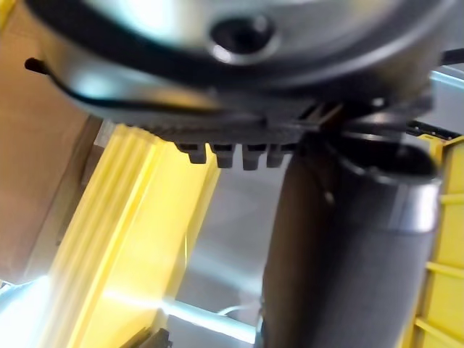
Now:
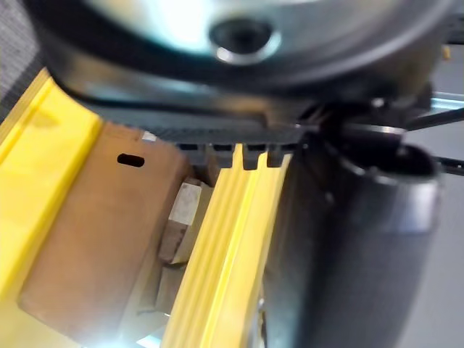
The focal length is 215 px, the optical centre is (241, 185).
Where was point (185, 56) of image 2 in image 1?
moved
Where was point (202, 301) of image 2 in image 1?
[103, 221]
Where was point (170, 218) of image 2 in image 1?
[91, 142]
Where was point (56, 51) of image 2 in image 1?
on the gripper
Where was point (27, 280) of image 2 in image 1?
out of view
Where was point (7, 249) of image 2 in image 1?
out of view
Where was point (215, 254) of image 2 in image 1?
[121, 165]
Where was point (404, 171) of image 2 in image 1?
on the gripper
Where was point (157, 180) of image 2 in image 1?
hidden
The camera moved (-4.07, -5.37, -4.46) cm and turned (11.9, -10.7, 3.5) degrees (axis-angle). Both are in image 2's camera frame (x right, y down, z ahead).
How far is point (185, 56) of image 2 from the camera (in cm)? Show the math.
Same point in image 1: it moved, so can't triangulate
Estimated depth: about 4.6 cm
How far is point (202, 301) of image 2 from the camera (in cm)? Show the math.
Same point in image 1: (103, 221)
Lens distortion: small
With the camera's turn undone = (103, 221) rotated by (-11.9, 10.7, -3.5) degrees = (152, 271)
Disparity in x = 152 - 202 = -50 px
Pixels from centre = 152 - 241 = -89 px
Depth = (focal length * move right - pixels from centre * move ahead) / disparity = (215 * (-4.07) - (-89) * (-4.46)) / (-50) = (-875.05 - 396.94) / (-50) = -1271.99 / (-50) = 25.4 cm
